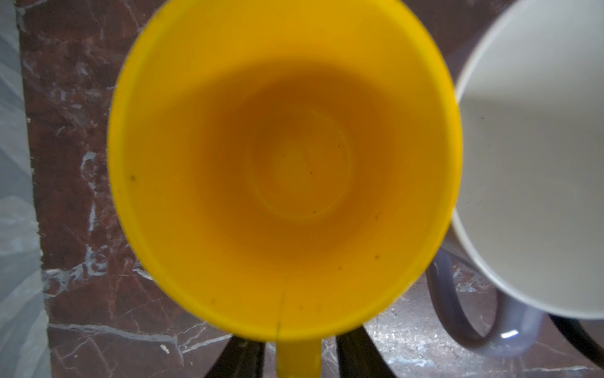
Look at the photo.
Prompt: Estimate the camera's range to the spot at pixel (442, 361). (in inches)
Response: 6.0 in.

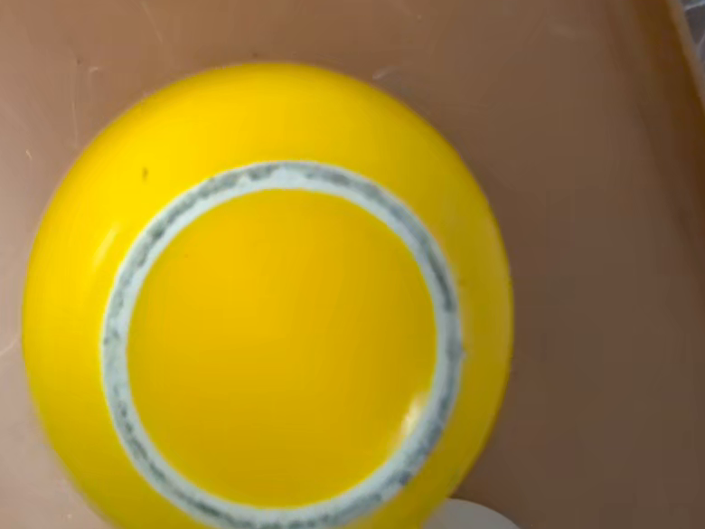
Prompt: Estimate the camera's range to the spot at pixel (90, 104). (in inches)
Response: 6.4 in.

